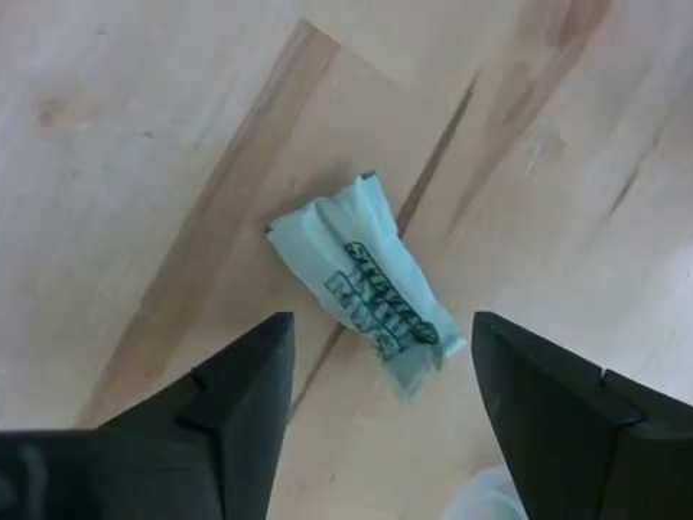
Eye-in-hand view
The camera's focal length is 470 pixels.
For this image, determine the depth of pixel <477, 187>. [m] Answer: 0.122 m
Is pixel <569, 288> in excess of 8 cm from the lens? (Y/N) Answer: Y
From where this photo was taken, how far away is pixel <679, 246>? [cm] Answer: 14.1 cm
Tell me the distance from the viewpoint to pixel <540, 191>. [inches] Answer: 5.0 in
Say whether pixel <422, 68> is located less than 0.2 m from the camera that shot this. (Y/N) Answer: Y
